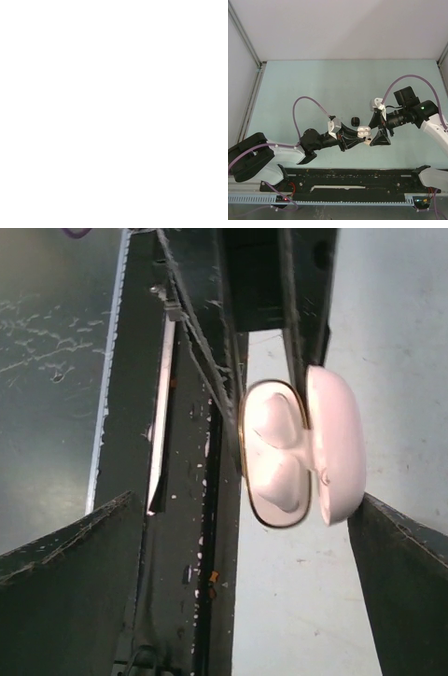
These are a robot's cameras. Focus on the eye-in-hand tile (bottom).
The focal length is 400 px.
Query: Is the spot at pixel [419, 654] located more distant from the camera compared to the spot at pixel [47, 425]? (yes/no)
Result: no
Query: From the camera, how far is the spot at pixel [302, 539]? Give it in cm.
Result: 34.4 centimeters
Query: i need the depth for the spot at pixel [338, 638]
Give it in cm.
Result: 31.8 centimeters
Query: Find out if the spot at pixel [319, 566] is farther than 50 centimeters from the camera
(yes/no)
Result: no
Query: Distance between the spot at pixel [419, 654] and the spot at pixel [69, 303] please
Give it in cm.
Result: 50.7 centimeters
Query: Compute the depth of the spot at pixel [69, 303] in camera coordinates. Give it in cm.
Result: 48.3 centimeters
Query: The spot at pixel [2, 527] is how far from the camera? Give it in cm.
Result: 44.3 centimeters
